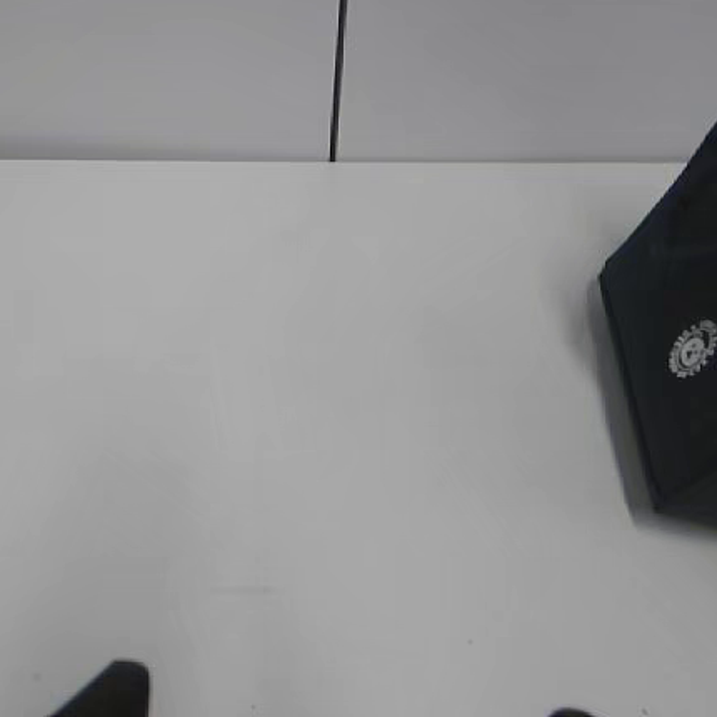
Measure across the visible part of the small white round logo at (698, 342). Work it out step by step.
Actual size ≈ 3.3 cm
Edges: (671, 371), (715, 326)
Size in pixels = √((715 − 671)² + (371 − 326)²) = 63 px
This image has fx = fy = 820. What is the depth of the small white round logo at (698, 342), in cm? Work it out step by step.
Depth = focal length × actual size / size in pixels = 820 × 3.3 / 63 = 43.0 cm
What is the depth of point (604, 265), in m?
0.550
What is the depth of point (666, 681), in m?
0.361
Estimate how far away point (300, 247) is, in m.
0.564
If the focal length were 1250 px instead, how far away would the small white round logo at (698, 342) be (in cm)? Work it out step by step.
Depth = focal length × actual size / size in pixels = 1250 × 3.3 / 63 = 65.5 cm
